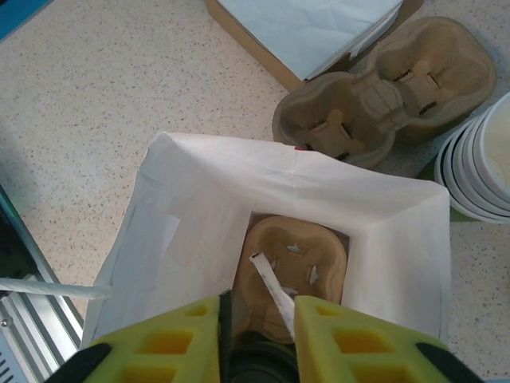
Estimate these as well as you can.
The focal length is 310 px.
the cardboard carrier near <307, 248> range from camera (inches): 13.7
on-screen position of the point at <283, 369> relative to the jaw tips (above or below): below
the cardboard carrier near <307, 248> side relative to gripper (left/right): right
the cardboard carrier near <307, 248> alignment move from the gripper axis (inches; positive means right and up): [2.1, -5.4]
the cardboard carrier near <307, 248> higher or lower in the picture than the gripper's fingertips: higher
